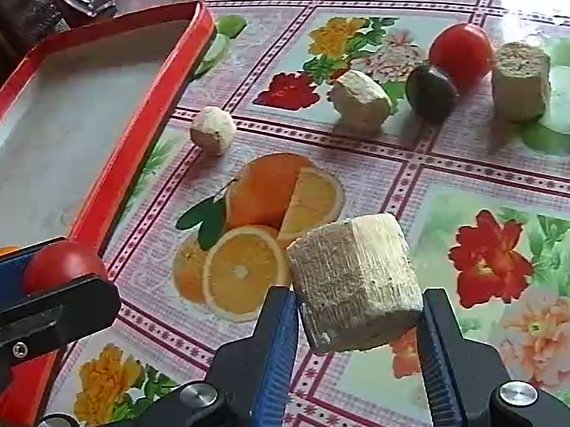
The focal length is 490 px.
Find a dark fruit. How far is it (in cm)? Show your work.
Location: (431, 91)
Endpoints: (408, 77), (452, 108)
Size in the image = √((452 - 408)² + (108 - 77)²) = 54 px
Physical size ≈ 2.6 cm
Depth = focal length × physical size / size in the image = 490 × 2.6 / 54 = 23.6 cm
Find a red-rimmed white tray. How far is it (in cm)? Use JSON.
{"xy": [49, 160], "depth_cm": 30.7}
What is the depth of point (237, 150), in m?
0.262
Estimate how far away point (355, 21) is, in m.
0.314
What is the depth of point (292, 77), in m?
0.292
